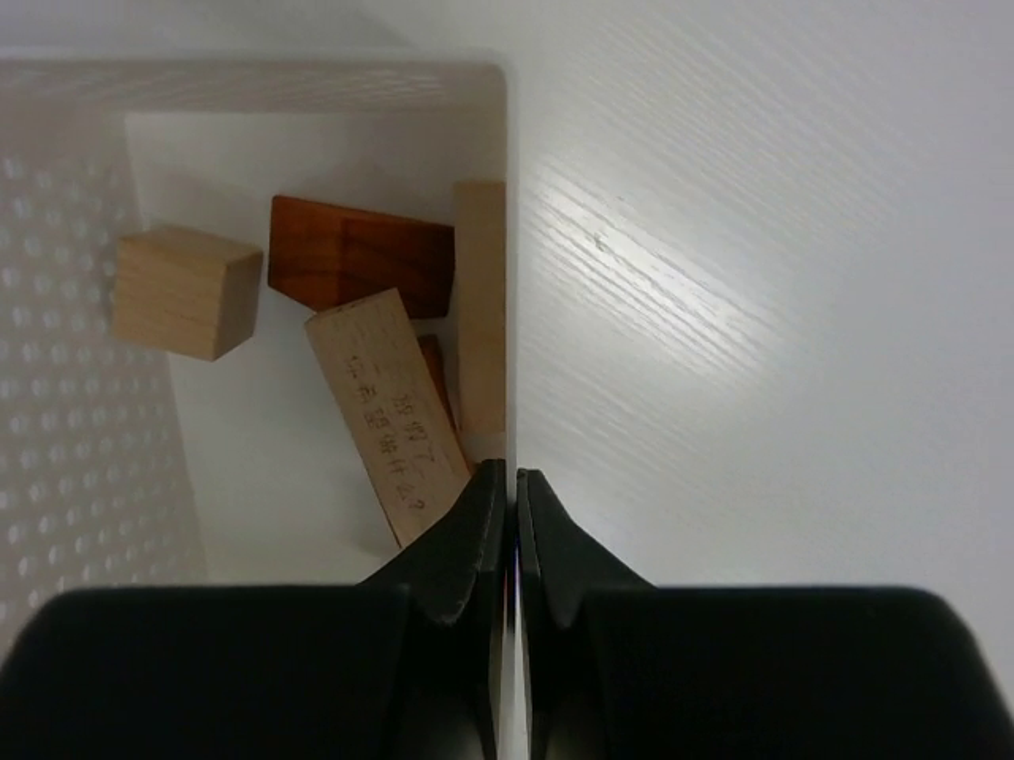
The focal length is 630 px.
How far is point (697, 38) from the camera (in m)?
0.189
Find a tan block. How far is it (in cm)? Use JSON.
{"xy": [187, 284], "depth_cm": 17.6}
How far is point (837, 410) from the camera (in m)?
0.234
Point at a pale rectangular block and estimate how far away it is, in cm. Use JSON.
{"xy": [365, 341], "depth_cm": 16.1}
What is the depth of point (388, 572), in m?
0.083
